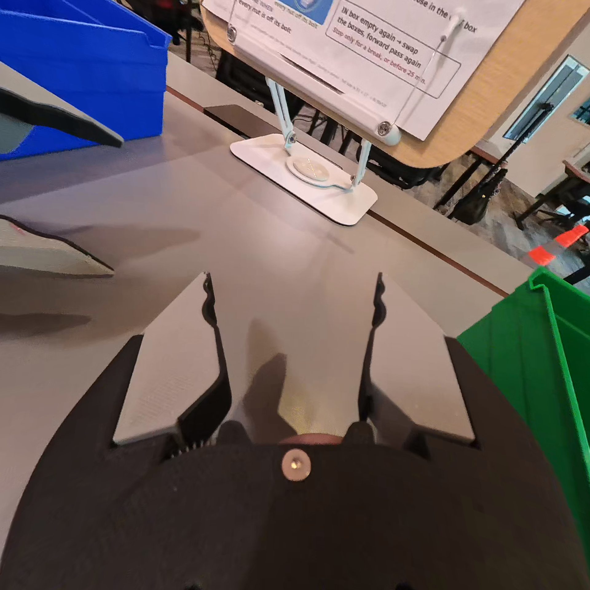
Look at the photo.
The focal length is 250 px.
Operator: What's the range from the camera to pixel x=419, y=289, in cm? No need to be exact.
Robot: It's roughly 32 cm from the lens.
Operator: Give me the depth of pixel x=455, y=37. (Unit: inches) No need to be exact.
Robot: About 8 in.
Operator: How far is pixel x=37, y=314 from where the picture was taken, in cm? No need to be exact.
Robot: Estimated at 16 cm.
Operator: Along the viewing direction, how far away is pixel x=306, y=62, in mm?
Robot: About 251 mm.
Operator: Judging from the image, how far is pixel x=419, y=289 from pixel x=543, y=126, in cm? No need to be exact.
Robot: I get 667 cm.
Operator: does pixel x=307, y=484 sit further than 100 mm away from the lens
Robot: No.
